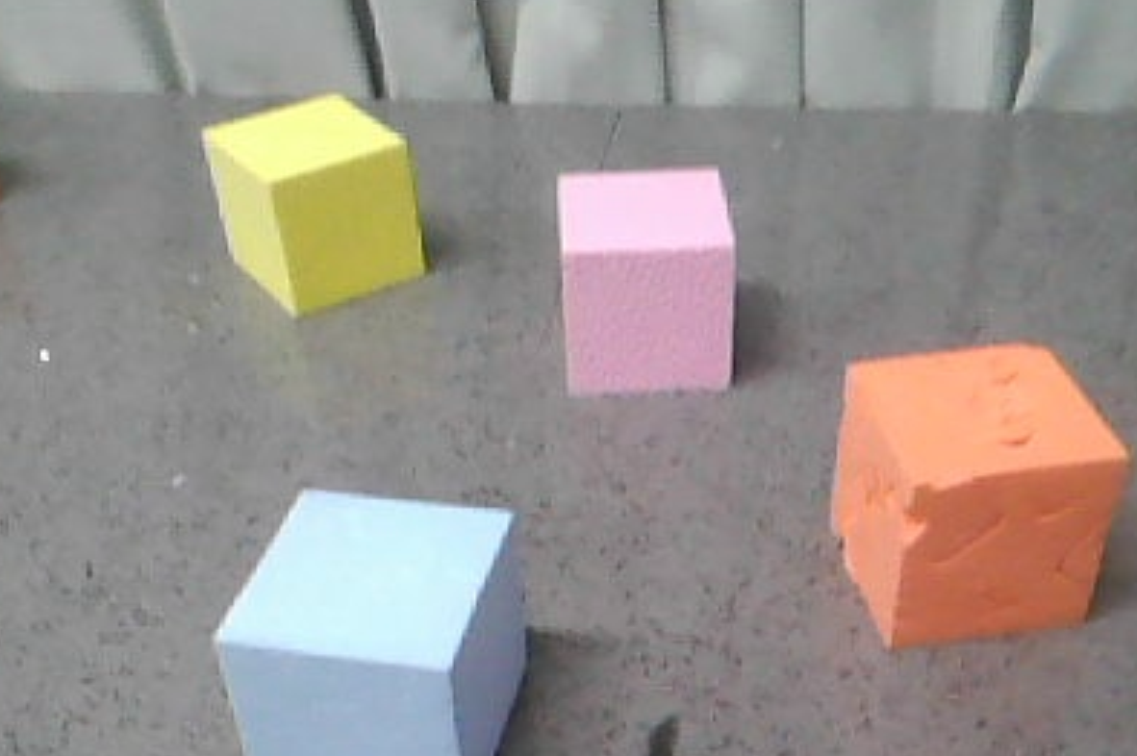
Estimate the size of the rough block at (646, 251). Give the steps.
Physical size ≈ 8.2 cm
Opposite edges: (643, 171), (653, 390)
Size in pixels = √((653 - 643)² + (390 - 171)²) = 219 px
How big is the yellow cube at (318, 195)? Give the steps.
Physical size ≈ 8.4 cm
Opposite edges: (295, 103), (344, 299)
Size in pixels = √((344 - 295)² + (299 - 103)²) = 202 px
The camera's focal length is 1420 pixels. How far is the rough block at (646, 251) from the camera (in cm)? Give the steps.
Depth = focal length × physical size / size in pixels = 1420 × 8.2 / 219 = 53.2 cm
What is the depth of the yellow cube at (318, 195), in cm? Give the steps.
Depth = focal length × physical size / size in pixels = 1420 × 8.4 / 202 = 59.0 cm
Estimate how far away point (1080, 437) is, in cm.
38.2
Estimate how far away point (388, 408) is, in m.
0.517
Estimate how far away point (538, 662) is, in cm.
41.3
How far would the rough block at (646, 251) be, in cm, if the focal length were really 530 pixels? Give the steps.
Depth = focal length × physical size / size in pixels = 530 × 8.2 / 219 = 19.8 cm
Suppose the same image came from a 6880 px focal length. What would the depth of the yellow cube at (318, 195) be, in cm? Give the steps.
Depth = focal length × physical size / size in pixels = 6880 × 8.4 / 202 = 286.1 cm
